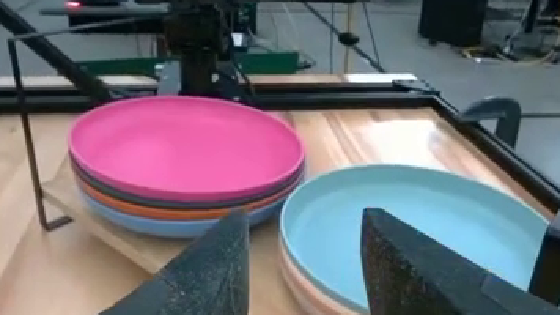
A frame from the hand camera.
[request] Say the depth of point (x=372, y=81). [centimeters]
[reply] 92.2 centimeters
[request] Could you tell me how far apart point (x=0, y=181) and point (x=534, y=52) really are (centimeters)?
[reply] 473.6 centimeters
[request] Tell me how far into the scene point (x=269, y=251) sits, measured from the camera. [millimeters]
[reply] 378 millimeters
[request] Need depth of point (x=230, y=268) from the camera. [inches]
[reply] 3.1 inches
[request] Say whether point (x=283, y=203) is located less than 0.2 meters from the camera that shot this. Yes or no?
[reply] no
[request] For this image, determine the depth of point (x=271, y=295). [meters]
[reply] 0.340 meters
